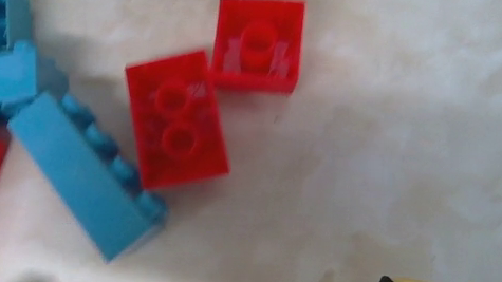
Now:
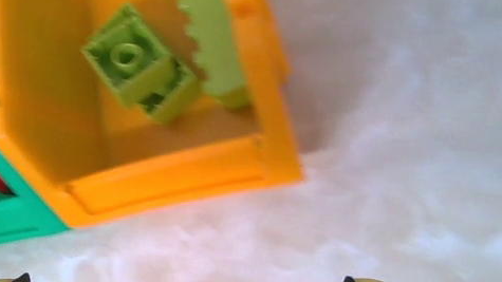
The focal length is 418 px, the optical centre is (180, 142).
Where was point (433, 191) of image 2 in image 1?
out of view
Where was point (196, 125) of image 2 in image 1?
out of view
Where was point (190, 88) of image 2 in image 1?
out of view
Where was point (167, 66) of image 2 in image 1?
out of view
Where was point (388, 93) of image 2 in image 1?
out of view
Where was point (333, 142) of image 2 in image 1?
out of view
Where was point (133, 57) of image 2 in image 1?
out of view
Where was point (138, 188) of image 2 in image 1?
out of view
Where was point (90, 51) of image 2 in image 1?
out of view
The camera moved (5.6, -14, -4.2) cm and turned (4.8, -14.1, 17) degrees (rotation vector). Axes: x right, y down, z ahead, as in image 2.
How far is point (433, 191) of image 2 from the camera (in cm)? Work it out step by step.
Match in image 1: out of view, so can't triangulate
Estimated depth ~ 17.6 cm
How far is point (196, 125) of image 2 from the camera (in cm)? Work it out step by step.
Match in image 1: out of view, so can't triangulate
Estimated depth ~ 22.5 cm
